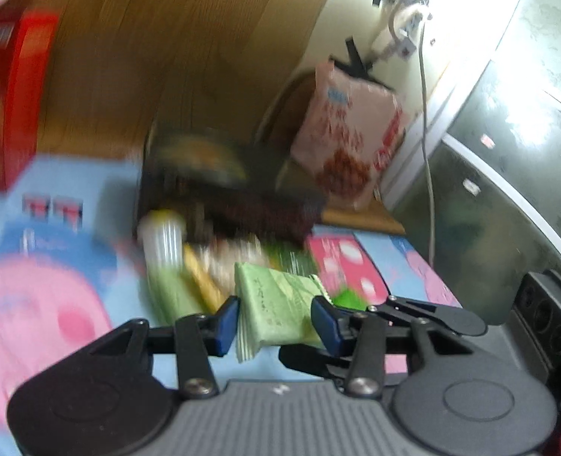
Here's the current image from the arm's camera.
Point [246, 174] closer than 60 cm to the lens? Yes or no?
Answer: yes
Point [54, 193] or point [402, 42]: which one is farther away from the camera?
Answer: point [402, 42]
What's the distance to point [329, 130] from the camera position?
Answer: approx. 42.9 cm
